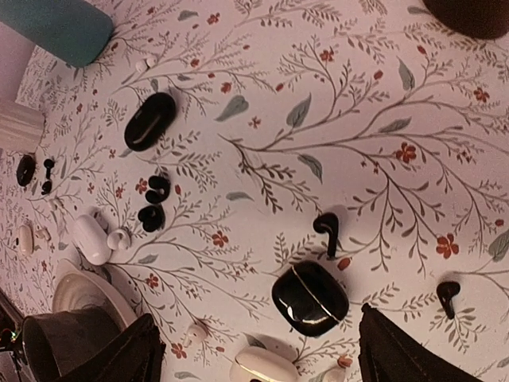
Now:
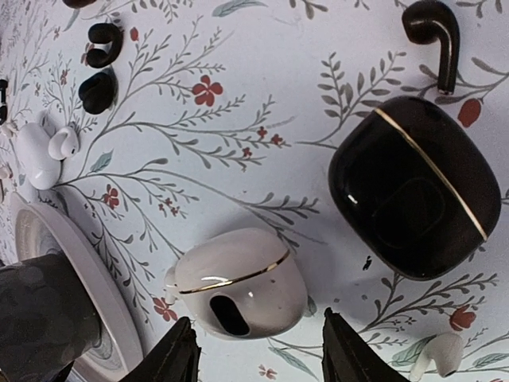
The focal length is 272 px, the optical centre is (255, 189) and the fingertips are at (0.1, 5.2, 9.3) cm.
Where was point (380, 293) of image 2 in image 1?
[298, 344]
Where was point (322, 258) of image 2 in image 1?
[270, 325]
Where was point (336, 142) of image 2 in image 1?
[279, 274]
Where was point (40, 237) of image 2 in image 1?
[78, 294]
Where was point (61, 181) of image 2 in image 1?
[109, 262]
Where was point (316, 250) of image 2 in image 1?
[267, 321]
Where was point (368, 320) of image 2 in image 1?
[293, 358]
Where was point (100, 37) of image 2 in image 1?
[156, 185]
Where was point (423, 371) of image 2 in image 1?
out of view
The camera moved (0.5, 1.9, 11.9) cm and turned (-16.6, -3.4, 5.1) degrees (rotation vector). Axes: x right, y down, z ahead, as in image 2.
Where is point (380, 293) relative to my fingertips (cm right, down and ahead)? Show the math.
Match in image 1: (298, 344)
Lens distortion: large, but it has little effect on this depth
Without the rotation = (298, 344) rotated by (16.6, 3.4, -5.1) degrees = (318, 249)
Parallax in x = 318 - 380 = -62 px
Pixels from centre = 318 - 255 = 63 px
Depth = (focal length · move right - pixels from centre · move ahead) / parallax = (272 · 0.5 - 63 · 11.9) / (-62) = (136 - 749.7) / (-62) = -613.7 / (-62) = 9.9 cm
Right of the camera ≈ 5.2 cm
Down from the camera ≈ 4.3 cm
Offset = (right, down, depth) - fingertips = (5.2, 4.3, 9.9) - (0.1, 5.2, 9.3) = (5.1, -0.9, 0.6) cm
Would the fingertips close on that exact spot? no
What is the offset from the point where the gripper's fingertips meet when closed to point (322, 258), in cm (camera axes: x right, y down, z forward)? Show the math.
Match in image 1: (270, 325)
Lens distortion: large, but it has little effect on this depth
Without the rotation = (270, 325) rotated by (16.6, 3.4, -5.1) degrees = (292, 235)
Parallax in x = 292 - 322 = -30 px
Pixels from centre = 292 - 255 = 37 px
Depth = (focal length · move right - pixels from centre · move ahead) / parallax = (272 · 0.5 - 37 · 11.9) / (-30) = (136 - 440.3) / (-30) = -304.3 / (-30) = 10.1 cm
Right of the camera ≈ 2.6 cm
Down from the camera ≈ 2.7 cm
Offset = (right, down, depth) - fingertips = (2.6, 2.7, 10.1) - (0.1, 5.2, 9.3) = (2.5, -2.5, 0.8) cm
Would the fingertips close on that exact spot? no
